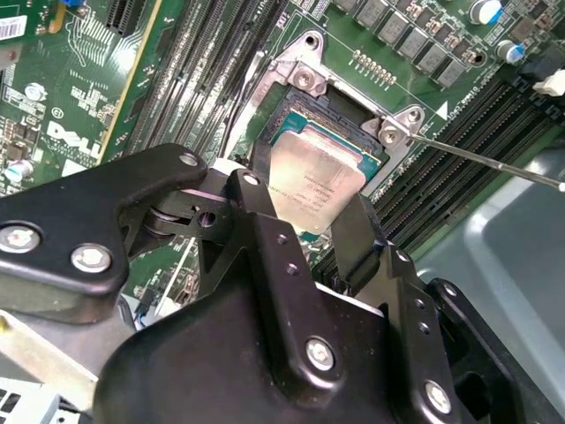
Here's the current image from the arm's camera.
Guess how far pixel (129, 151) is from the lens. Answer in a sentence. Answer: From the viewpoint of this photo, pixel (129, 151) is 16.7 cm away.
What depth would a depth sensor at the camera report for pixel (312, 100)? Answer in a sentence. Answer: Pixel (312, 100) appears at a camera distance of 15.2 cm.
the depth at pixel (520, 34)? Answer in a sentence. Answer: In camera coordinates, pixel (520, 34) has a depth of 13.5 cm.
Tell me how far into the scene pixel (500, 69) sits, measured from the camera. Answer in a sentence. Answer: In this image, the depth of pixel (500, 69) is roughly 14.4 cm.
